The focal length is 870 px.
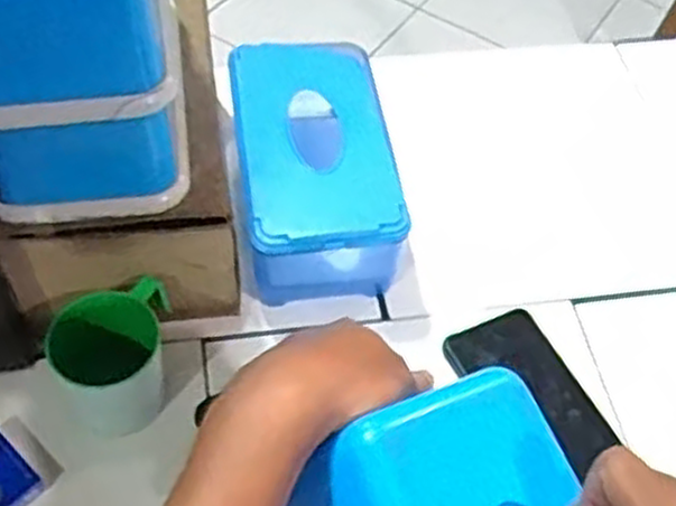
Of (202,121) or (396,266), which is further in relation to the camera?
(396,266)

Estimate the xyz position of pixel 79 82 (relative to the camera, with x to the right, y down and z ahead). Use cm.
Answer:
(-14.6, -9.6, 49.1)

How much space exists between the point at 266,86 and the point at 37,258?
234 mm

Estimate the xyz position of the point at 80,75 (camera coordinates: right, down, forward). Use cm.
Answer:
(-14.4, -10.0, 48.9)

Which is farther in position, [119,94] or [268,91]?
[268,91]

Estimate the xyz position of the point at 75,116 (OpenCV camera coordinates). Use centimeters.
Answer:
(-14.8, -7.7, 49.2)

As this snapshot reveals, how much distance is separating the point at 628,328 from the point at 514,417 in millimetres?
348

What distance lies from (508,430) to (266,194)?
30.9 centimetres

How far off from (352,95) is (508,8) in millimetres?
1912

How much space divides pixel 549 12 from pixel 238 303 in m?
2.00

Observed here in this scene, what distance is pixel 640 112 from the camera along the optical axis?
0.88 metres

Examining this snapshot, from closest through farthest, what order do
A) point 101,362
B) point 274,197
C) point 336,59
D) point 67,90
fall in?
point 67,90 → point 101,362 → point 274,197 → point 336,59

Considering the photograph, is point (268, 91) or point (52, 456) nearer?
point (52, 456)

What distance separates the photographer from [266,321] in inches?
27.15

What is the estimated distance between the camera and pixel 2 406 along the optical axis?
24.62 inches

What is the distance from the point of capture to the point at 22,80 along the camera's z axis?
47.9 cm

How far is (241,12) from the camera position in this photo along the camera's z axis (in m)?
2.17

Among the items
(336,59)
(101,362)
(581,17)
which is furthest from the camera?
(581,17)

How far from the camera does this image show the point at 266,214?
2.083 feet

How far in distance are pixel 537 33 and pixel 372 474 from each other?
2249mm

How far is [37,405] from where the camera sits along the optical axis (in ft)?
2.05

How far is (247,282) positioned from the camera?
0.69m

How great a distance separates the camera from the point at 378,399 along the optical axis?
374 millimetres
